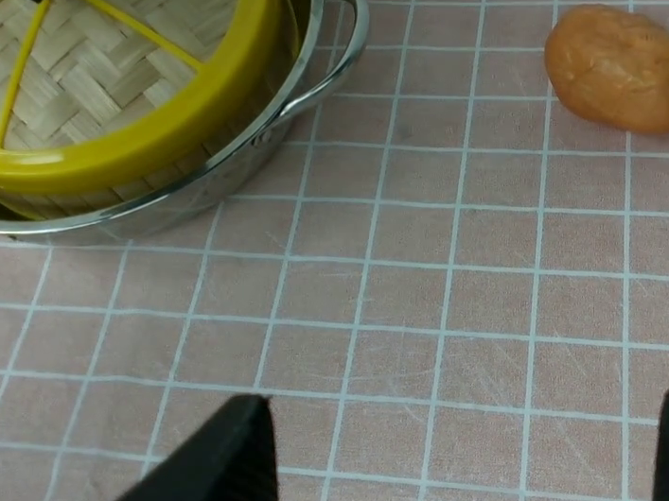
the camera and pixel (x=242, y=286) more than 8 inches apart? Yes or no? Yes
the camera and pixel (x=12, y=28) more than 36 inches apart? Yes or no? No
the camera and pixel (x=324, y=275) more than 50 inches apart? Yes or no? No
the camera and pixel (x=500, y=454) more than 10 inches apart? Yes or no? Yes
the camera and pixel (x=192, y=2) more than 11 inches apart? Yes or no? Yes
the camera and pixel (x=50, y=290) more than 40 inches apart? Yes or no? No
